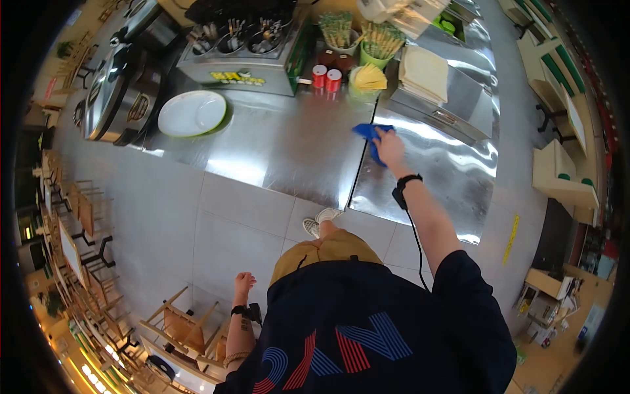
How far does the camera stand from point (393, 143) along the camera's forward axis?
22.34 inches

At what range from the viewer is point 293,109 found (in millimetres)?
672

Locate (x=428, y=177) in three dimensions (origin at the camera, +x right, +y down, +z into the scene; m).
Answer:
(0.411, -0.080, 0.676)

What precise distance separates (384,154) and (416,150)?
0.185 m

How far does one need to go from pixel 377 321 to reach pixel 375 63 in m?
0.722

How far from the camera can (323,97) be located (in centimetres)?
68.8

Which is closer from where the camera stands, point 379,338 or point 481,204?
point 379,338

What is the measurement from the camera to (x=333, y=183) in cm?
67.6

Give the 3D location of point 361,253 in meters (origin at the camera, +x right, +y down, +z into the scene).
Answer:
(0.132, 0.173, 0.608)

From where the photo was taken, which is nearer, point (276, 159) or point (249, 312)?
point (249, 312)

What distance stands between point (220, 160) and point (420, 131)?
1.273 meters

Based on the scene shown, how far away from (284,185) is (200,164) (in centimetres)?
36.2

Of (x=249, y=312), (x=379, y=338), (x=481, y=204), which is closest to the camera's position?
(x=379, y=338)

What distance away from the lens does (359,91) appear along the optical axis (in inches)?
23.71

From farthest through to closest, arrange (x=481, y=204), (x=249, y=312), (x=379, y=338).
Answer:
(x=481, y=204)
(x=249, y=312)
(x=379, y=338)

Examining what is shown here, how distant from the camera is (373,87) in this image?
58.5cm

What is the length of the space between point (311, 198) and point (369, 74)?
1.562 feet

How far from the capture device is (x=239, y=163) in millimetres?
678

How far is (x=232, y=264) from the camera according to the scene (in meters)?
1.577

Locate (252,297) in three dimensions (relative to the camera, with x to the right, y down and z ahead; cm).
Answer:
(-62.7, 92.7, 165.1)

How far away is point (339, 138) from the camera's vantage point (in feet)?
2.196

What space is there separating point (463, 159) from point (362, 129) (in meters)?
0.470
